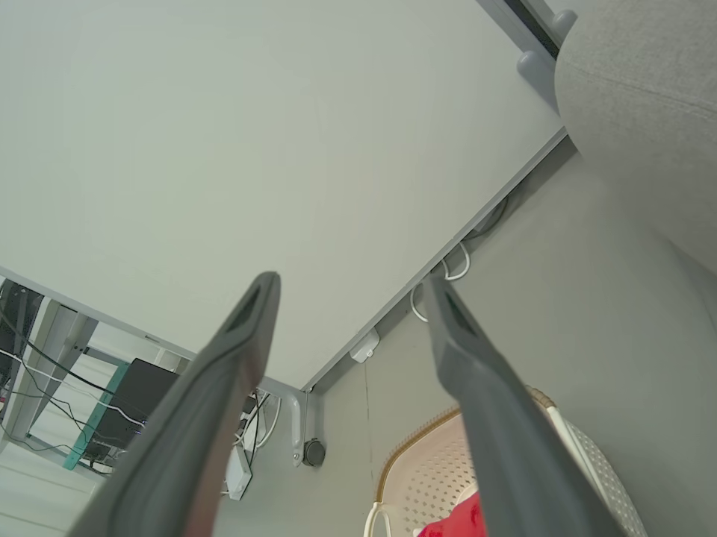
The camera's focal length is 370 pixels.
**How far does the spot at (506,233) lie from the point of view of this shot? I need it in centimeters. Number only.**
79.4

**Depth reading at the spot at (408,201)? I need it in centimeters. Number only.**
74.9

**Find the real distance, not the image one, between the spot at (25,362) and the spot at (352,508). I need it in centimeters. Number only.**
102.9

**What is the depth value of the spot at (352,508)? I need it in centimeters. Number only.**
75.6

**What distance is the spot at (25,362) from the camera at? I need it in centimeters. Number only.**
102.2

